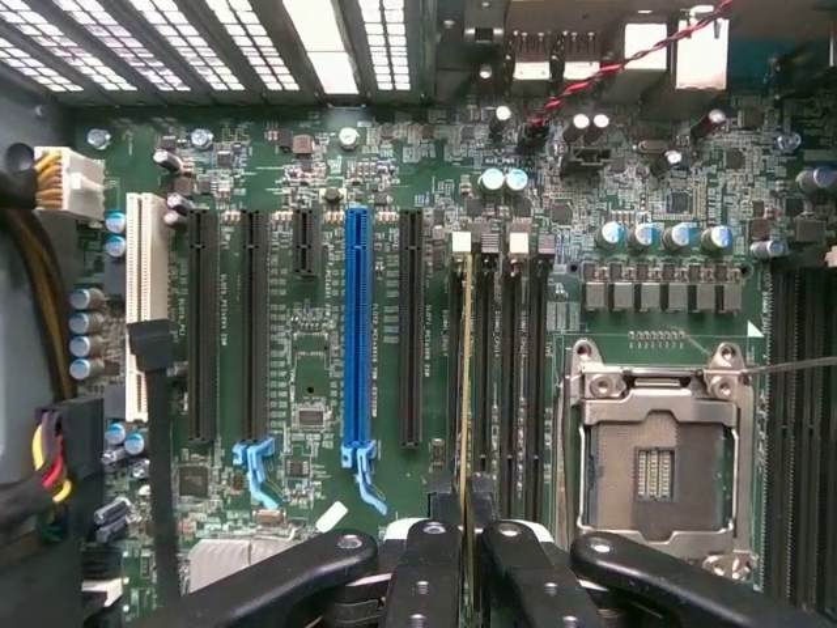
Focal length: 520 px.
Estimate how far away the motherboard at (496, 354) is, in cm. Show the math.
Actual size ≈ 27.1 cm
Edges: (73, 365), (768, 347)
Size in pixels = sqrt((768 - 73)^2 + (365 - 347)^2) = 695 px
Depth = focal length * actual size / size in pixels = 520 * 27.1 / 695 = 20.3 cm
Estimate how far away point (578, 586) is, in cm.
8.4
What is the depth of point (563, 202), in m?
0.201
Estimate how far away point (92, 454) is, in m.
0.197
